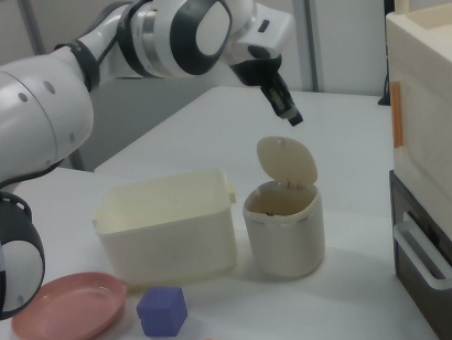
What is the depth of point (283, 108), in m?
1.011
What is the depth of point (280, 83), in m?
1.027
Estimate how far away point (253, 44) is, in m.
0.912
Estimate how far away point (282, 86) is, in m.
1.034
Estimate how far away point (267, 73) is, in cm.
98.6
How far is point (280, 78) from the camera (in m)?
1.022
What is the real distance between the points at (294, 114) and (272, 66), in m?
0.117
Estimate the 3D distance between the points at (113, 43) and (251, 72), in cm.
20.4
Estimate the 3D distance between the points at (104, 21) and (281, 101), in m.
0.277
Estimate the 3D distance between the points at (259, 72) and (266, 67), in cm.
1.2
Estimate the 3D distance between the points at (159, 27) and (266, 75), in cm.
20.7
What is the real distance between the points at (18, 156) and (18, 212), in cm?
5.9
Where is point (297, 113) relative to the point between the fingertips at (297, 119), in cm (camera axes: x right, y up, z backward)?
0.0, 0.7, 2.0
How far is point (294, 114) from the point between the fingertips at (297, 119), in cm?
2.9
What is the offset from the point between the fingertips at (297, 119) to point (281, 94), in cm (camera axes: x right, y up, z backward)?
-2.4, 2.4, 8.6
